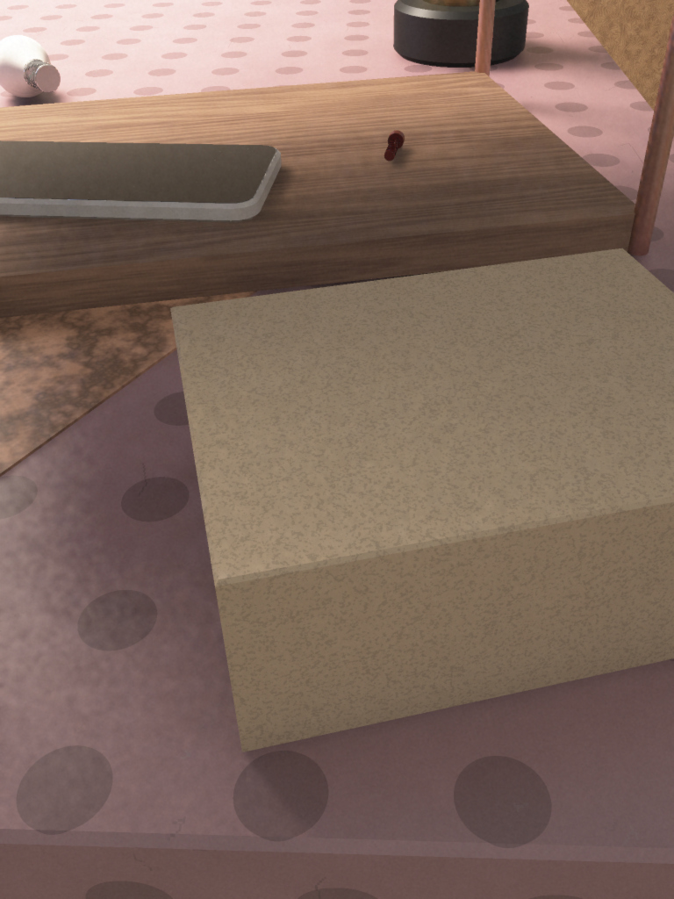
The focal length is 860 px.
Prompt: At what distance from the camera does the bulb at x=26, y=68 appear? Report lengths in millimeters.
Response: 531 millimetres

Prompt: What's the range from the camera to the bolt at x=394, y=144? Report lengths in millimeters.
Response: 404 millimetres

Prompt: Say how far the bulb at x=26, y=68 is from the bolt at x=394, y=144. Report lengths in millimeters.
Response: 269 millimetres

